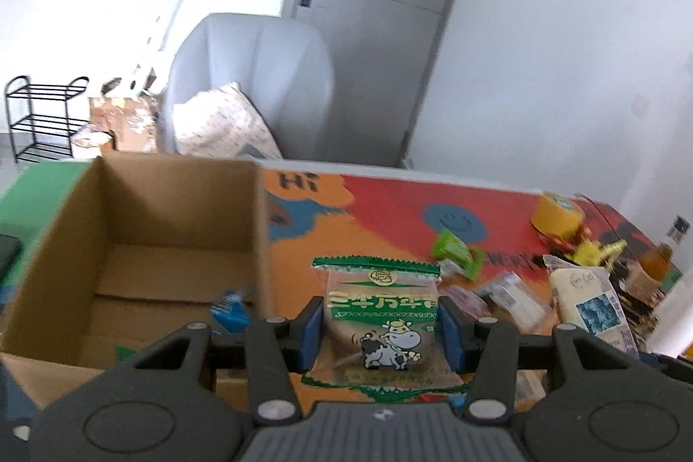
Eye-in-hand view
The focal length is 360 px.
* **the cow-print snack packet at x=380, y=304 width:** 1.7 in
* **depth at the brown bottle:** 16.2 in
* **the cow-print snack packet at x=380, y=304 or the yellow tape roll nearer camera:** The cow-print snack packet
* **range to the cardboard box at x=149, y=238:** 11.3 in
